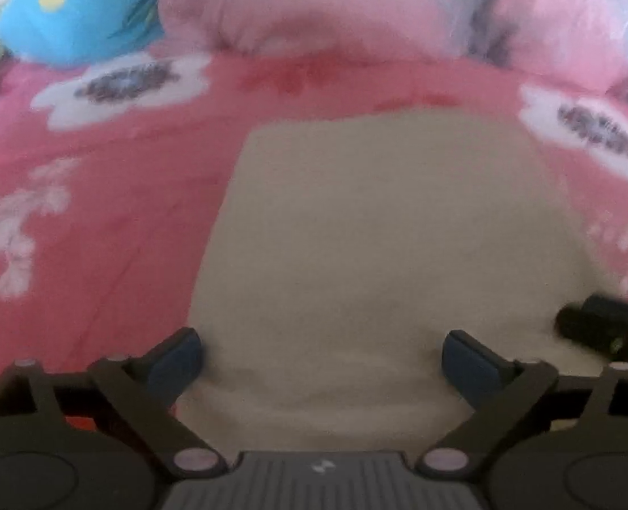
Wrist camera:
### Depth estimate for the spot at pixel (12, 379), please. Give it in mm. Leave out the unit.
74

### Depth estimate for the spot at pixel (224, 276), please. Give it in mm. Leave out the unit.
176

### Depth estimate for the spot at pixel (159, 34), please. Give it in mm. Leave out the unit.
517

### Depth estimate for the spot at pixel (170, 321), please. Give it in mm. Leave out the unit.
195

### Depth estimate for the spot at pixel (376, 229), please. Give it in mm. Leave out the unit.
197

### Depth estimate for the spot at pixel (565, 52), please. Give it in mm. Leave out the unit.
481

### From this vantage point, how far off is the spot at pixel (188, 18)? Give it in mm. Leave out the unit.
493

